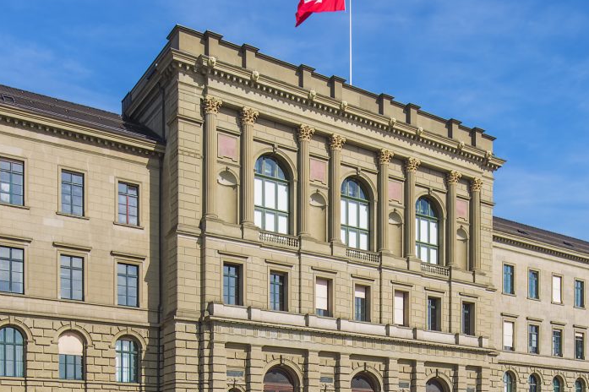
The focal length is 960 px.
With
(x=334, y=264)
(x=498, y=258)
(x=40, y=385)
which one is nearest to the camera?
(x=40, y=385)

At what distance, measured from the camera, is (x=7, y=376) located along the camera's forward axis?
44139 millimetres

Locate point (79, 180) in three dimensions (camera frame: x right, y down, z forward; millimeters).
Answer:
(-10467, -759, 47902)

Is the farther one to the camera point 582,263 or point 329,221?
point 582,263

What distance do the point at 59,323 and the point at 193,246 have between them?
734 centimetres

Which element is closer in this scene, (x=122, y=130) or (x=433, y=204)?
(x=122, y=130)

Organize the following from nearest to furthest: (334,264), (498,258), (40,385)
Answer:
1. (40,385)
2. (334,264)
3. (498,258)

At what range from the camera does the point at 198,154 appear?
49.2 metres

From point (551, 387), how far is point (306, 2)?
35.0 metres

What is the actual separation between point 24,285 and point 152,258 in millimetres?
6690

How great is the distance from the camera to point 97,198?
4811cm

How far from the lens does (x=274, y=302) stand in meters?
51.1

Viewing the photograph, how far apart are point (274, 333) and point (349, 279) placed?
6.28 metres

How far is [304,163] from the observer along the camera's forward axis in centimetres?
5289

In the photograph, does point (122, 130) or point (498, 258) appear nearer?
point (122, 130)

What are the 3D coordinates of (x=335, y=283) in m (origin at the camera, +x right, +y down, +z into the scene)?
(2.30, 4.85, 53.11)

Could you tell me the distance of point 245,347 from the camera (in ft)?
160

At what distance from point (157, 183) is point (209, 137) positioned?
3.80 metres

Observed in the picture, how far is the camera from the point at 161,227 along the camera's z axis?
50.1 meters

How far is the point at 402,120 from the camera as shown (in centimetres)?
5792

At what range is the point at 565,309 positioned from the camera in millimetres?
72183

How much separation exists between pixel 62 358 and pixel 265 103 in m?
16.8

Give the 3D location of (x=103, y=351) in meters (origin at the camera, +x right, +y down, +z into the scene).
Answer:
(-9.13, 7.44, 46.74)
